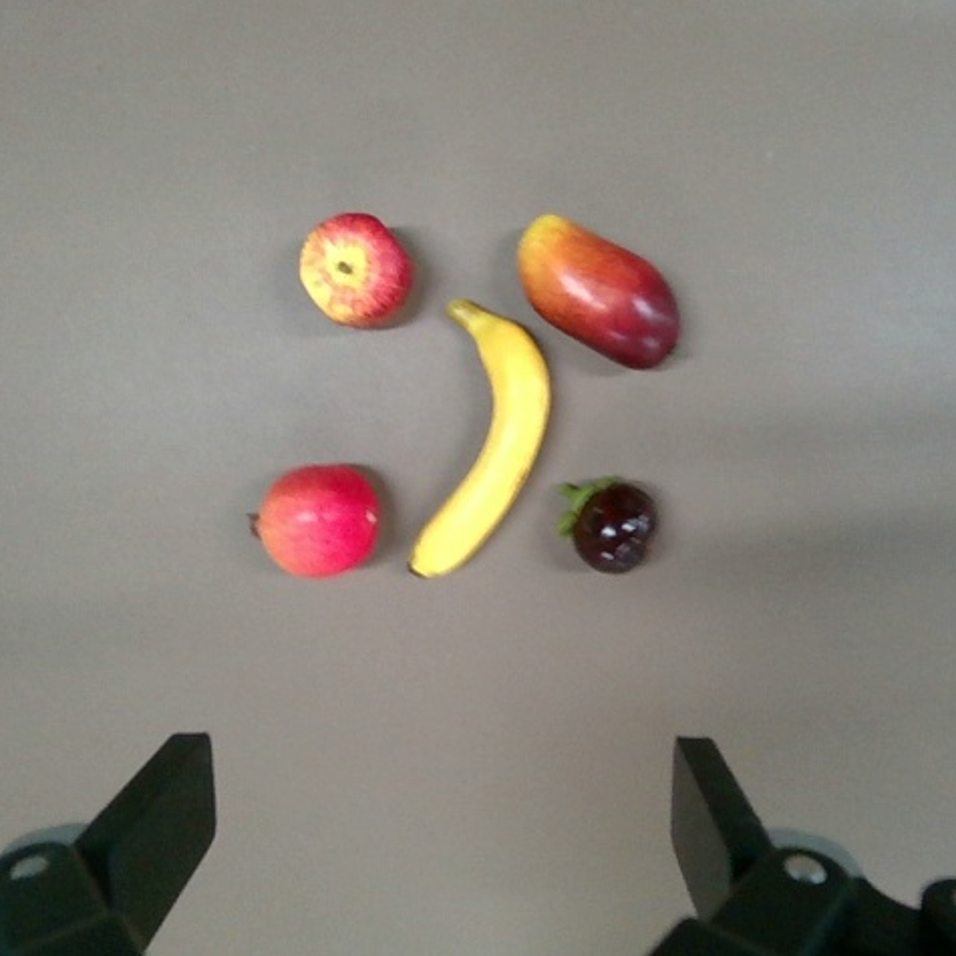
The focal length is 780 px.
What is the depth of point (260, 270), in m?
0.550
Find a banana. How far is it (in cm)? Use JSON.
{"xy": [478, 504], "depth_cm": 52.0}
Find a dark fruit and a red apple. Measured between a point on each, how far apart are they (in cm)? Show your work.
Dark fruit: at (612, 518), depth ≈ 50.3 cm
Red apple: at (316, 522), depth ≈ 50.3 cm
Offset in the image plane ≈ 19.0 cm
Depth offset = 50.3 − 50.3 = 0.0 cm
Distance = √(offset in the image plane² + depth offset²) = √(19.0² + 0.0²) = 19.0 cm
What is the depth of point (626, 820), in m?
0.578
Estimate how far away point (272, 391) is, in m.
0.559
